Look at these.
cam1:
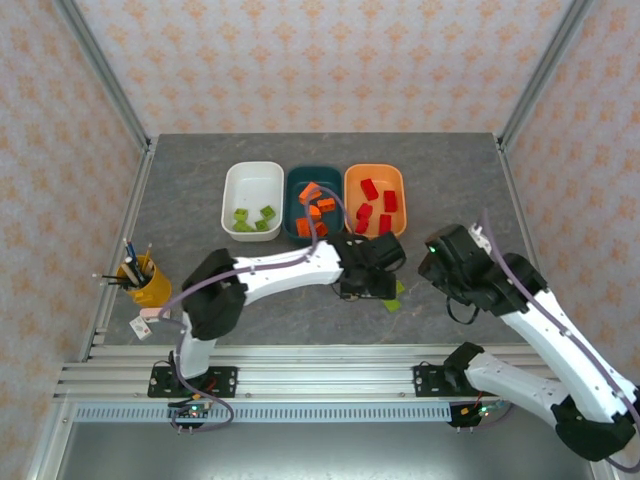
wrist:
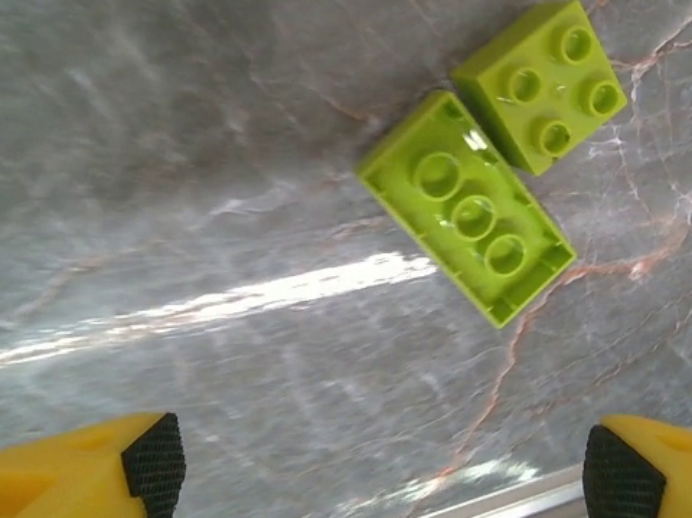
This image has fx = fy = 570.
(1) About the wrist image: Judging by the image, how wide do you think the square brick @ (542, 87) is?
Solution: Around 0.034 metres.
